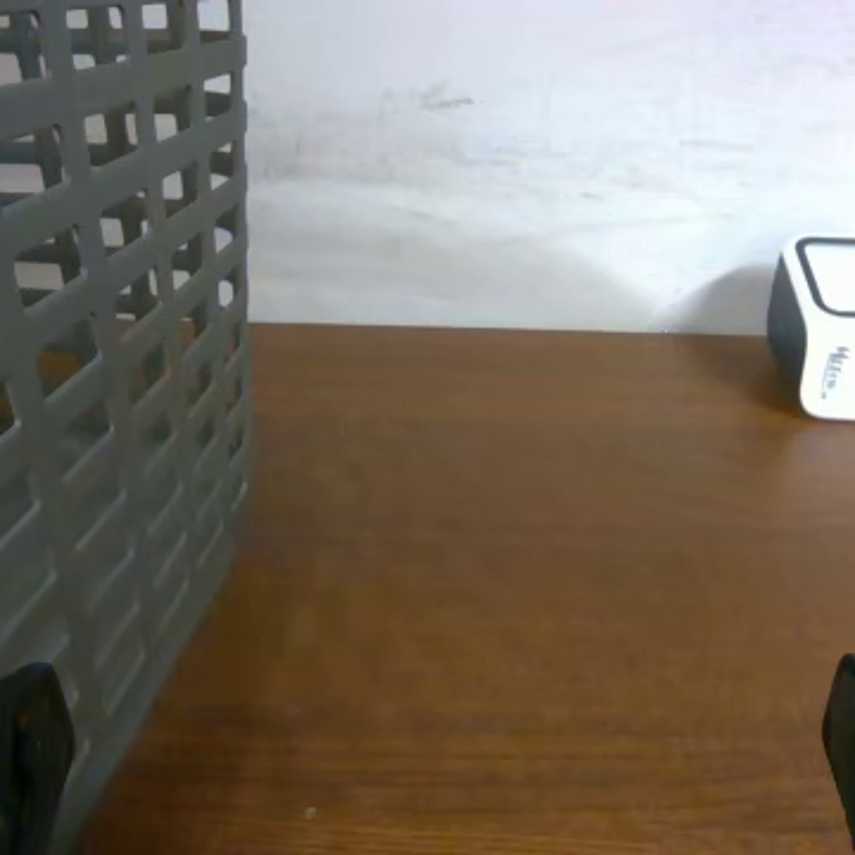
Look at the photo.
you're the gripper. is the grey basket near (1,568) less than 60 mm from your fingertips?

No

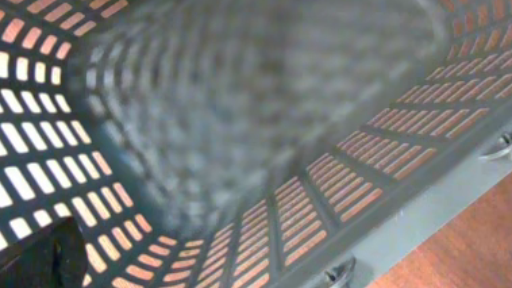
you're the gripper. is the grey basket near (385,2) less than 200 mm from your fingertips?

No

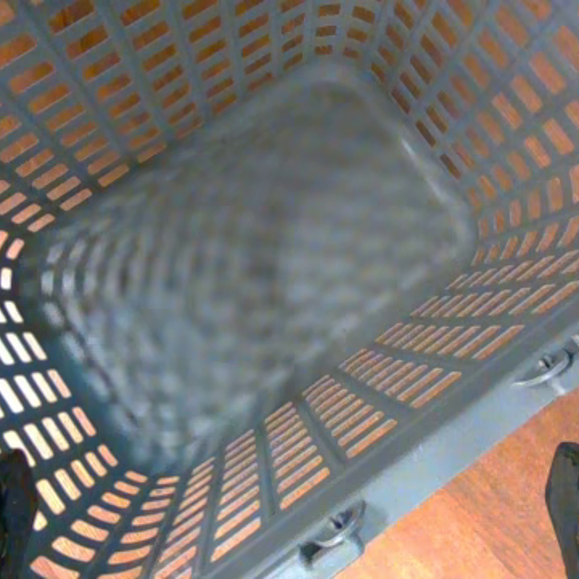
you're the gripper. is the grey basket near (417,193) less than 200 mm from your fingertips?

No

